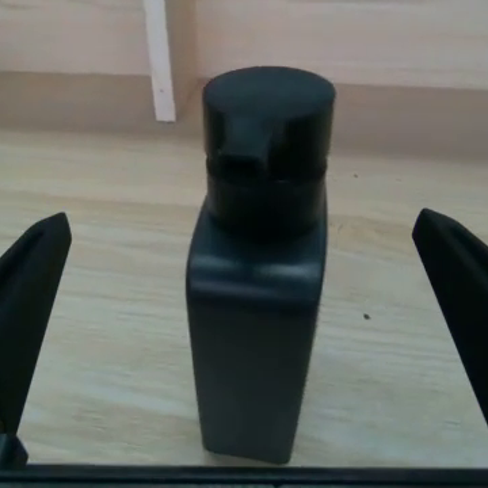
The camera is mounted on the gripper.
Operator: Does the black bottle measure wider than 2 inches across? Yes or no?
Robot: no
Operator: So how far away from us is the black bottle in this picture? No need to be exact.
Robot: 4 inches
